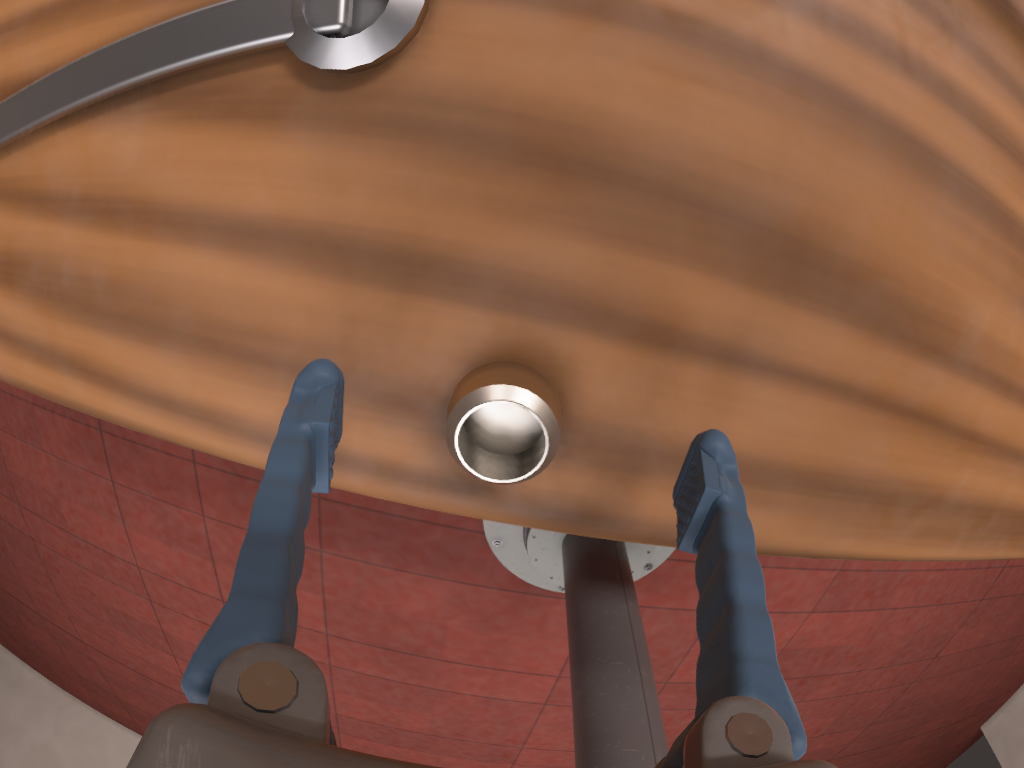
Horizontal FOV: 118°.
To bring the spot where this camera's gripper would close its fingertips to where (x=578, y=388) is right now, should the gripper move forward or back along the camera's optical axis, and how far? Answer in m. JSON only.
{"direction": "forward", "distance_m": 0.030}

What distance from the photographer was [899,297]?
183 millimetres

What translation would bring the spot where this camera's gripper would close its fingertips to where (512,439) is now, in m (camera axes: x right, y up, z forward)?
(-0.002, -0.006, 0.036)

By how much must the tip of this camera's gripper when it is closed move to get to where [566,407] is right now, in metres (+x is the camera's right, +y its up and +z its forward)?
(0.021, 0.008, 0.034)

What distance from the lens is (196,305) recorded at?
0.645 ft

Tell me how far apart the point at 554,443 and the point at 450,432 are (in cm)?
4.0

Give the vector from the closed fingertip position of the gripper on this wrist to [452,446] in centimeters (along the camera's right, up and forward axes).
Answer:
(-2.5, -0.7, 1.6)

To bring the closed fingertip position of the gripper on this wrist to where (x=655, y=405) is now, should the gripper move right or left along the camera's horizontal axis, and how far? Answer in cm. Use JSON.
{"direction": "right", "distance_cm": 6.0}

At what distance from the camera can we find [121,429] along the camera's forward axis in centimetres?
122.9

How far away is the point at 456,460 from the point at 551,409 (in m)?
0.04

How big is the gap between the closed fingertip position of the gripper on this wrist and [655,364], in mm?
68

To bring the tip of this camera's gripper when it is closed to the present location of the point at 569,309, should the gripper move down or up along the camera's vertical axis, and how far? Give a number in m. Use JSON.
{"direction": "up", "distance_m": 0.047}

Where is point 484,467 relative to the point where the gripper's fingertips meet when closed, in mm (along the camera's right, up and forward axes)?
(-13, -17, 26)

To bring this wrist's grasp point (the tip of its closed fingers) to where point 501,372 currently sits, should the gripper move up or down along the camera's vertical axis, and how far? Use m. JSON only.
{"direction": "up", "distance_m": 0.022}

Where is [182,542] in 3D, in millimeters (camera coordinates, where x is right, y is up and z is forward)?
(-1141, -549, 1391)

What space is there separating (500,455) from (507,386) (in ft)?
0.14

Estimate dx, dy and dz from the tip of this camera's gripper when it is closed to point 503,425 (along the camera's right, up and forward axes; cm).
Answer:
(-0.5, 0.0, 3.3)

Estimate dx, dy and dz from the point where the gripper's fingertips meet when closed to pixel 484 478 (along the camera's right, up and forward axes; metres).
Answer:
(-0.013, -0.020, 0.018)

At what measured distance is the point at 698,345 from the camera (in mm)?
197

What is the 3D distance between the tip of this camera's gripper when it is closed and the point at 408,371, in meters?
0.06
